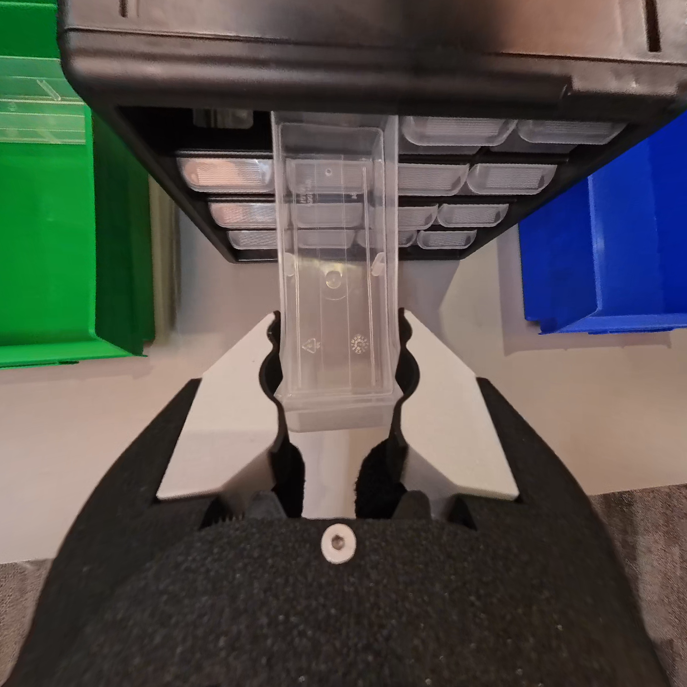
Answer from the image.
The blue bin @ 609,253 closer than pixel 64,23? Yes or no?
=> no
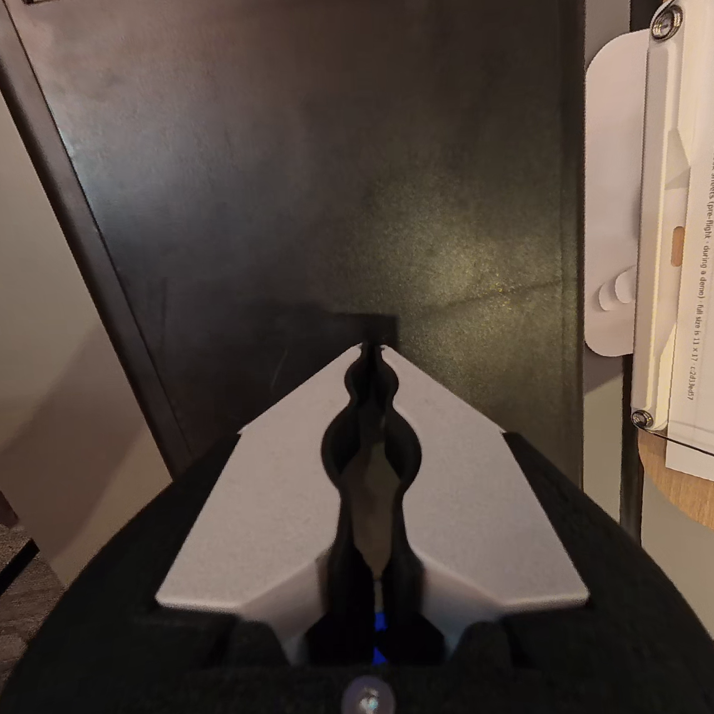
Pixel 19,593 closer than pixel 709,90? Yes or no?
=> no
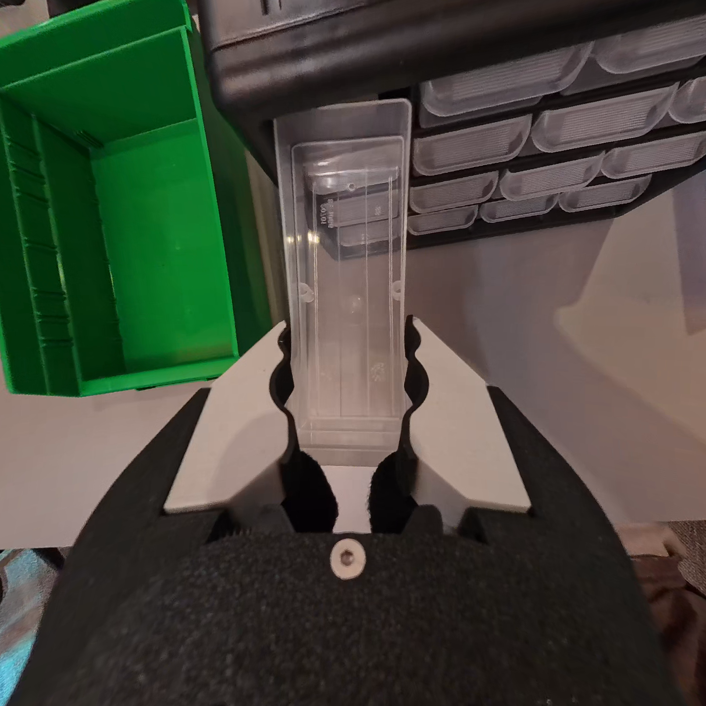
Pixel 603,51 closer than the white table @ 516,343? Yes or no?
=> yes
